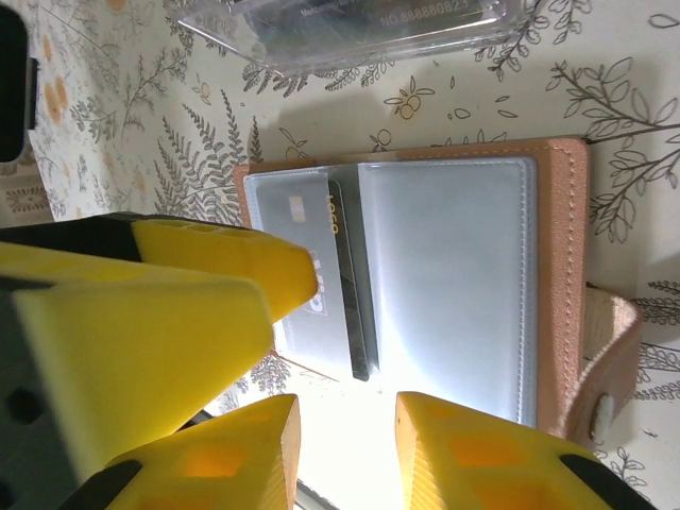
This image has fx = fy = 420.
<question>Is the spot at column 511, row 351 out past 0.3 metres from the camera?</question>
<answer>No</answer>
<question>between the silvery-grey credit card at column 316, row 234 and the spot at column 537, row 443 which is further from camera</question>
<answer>silvery-grey credit card at column 316, row 234</answer>
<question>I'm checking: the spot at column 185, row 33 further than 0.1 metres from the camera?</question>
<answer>Yes</answer>
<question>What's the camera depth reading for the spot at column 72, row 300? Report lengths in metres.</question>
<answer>0.063</answer>
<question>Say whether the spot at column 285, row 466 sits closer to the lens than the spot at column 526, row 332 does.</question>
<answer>Yes</answer>
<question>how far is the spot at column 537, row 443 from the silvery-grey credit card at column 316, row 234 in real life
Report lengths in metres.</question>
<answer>0.119</answer>
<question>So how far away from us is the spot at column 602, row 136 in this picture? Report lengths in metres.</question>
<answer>0.103</answer>
